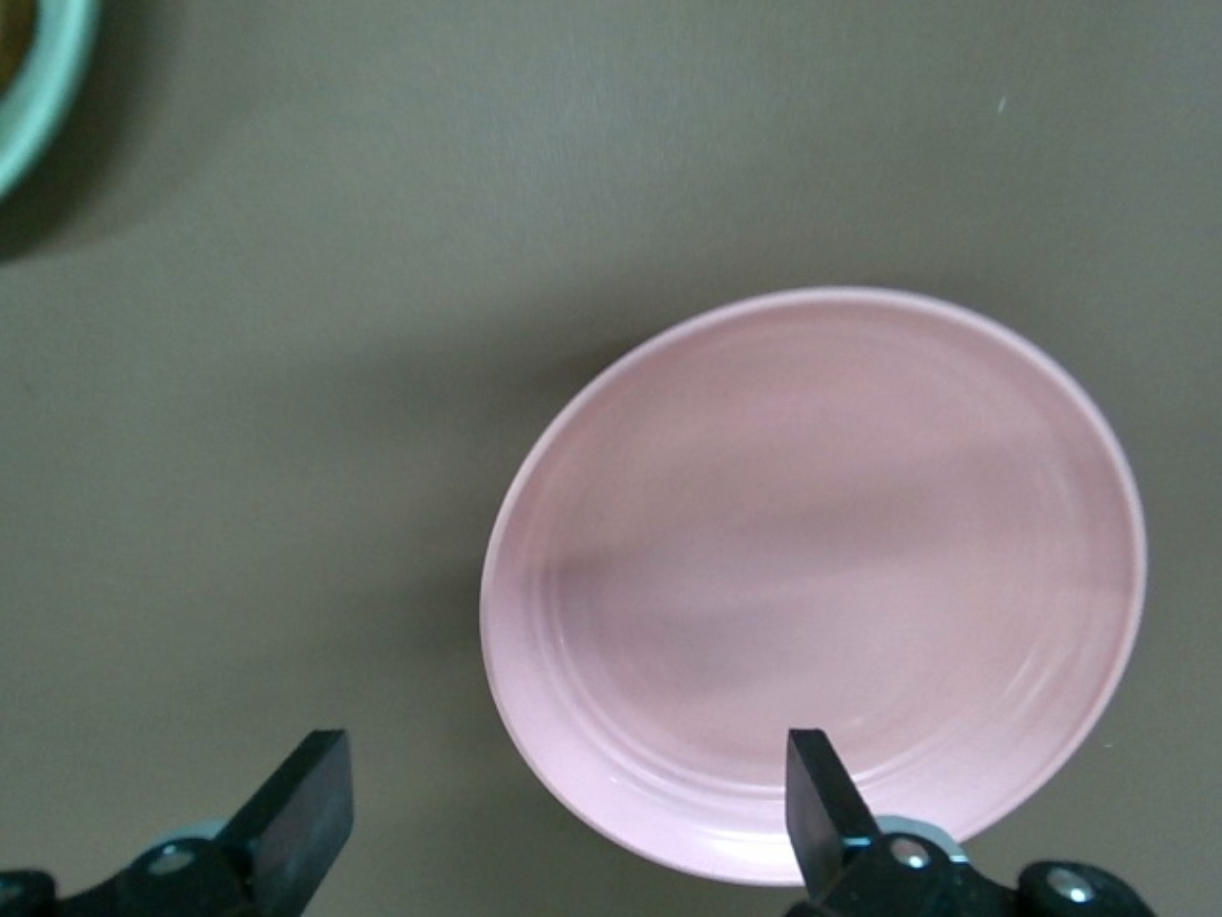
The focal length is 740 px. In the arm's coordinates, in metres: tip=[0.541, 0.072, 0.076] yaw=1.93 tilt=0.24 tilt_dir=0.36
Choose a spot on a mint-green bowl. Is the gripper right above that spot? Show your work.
Mint-green bowl: pixel (41, 94)
Spot straight below the gripper: (584, 577)
Error right in the image: about -0.133 m
Error up in the image: about 0.144 m
Image right, in the arm's axes = (cos(yaw), sin(yaw)) = (cos(1.93), sin(1.93)) = (-0.352, 0.936)
Image up, in the arm's axes = (-sin(yaw), cos(yaw)) = (-0.936, -0.352)
Move = error right * image right + error up * image up = -0.133 * (-0.352, 0.936) + 0.144 * (-0.936, -0.352) = (-0.088, -0.175) m
Target = tip + move = (0.541, 0.072) + (-0.088, -0.175) = (0.453, -0.103) m
Length of the move = sqrt((-0.088)^2 + (-0.175)^2) = 0.196 m
Lined up (within 0.02 m)? 0.196 >= 0.02, so no
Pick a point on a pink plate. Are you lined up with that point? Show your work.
Pink plate: pixel (837, 511)
Spot straight below the gripper: (584, 577)
Error right in the image: about 0.082 m
Error up in the image: about 0.022 m
Image right, in the arm's axes = (cos(yaw), sin(yaw)) = (cos(1.93), sin(1.93)) = (-0.352, 0.936)
Image up, in the arm's axes = (-sin(yaw), cos(yaw)) = (-0.936, -0.352)
Move = error right * image right + error up * image up = 0.082 * (-0.352, 0.936) + 0.022 * (-0.936, -0.352) = (-0.049, 0.069) m
Target = tip + move = (0.541, 0.072) + (-0.049, 0.069) = (0.492, 0.141) m
Length of the move = sqrt((-0.049)^2 + 0.069^2) = 0.085 m
Lined up (within 0.02 m)? 0.085 >= 0.02, so no
